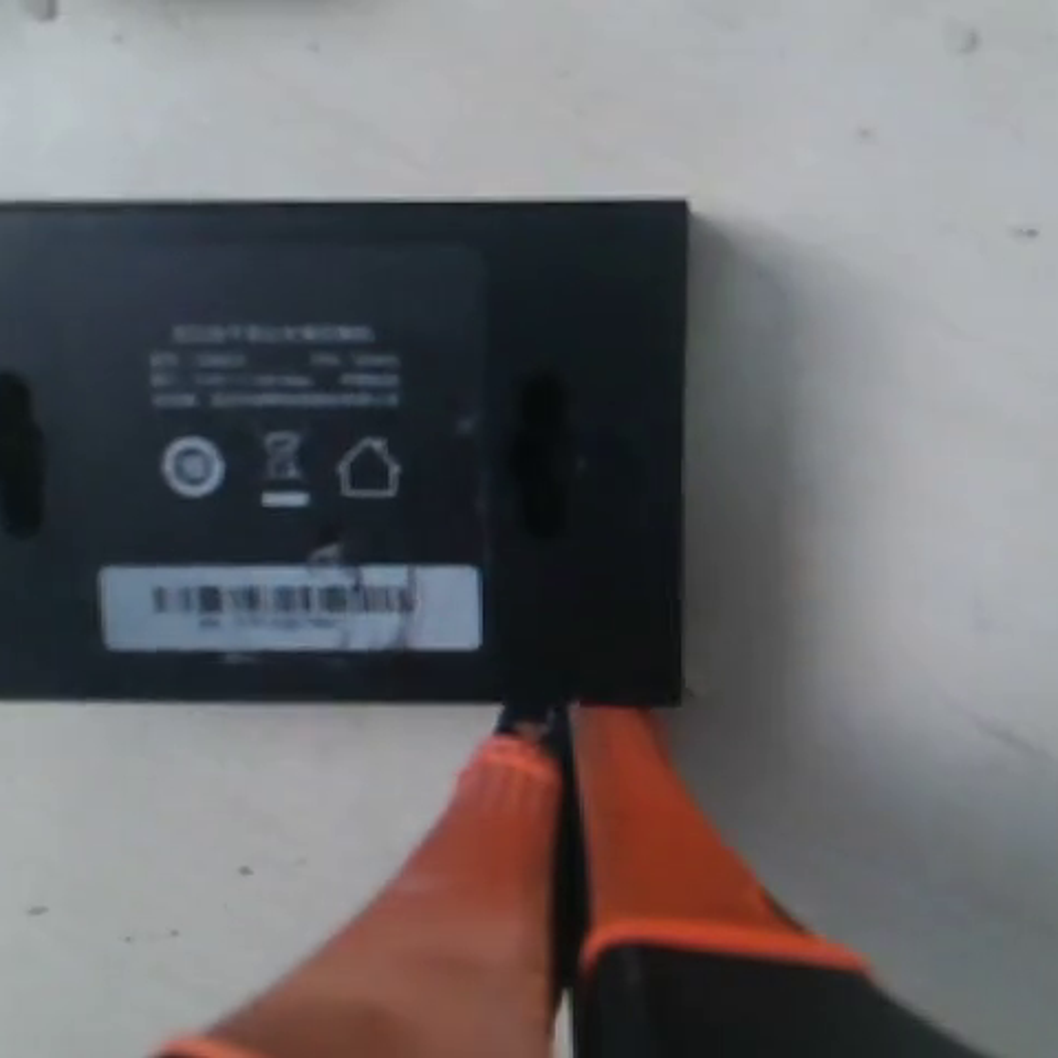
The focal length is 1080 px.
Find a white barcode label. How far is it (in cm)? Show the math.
Pixel: (289, 611)
Edge pixels: (100, 609), (479, 609)
Size in the image = 479 - 100 = 379 px
Real size ≈ 4.0 cm
Distance from the camera = focal length × real size / size in the image = 1080 × 4.0 / 379 = 11.4 cm
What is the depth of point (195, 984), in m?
0.150
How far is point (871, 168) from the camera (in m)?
0.122
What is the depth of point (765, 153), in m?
0.122
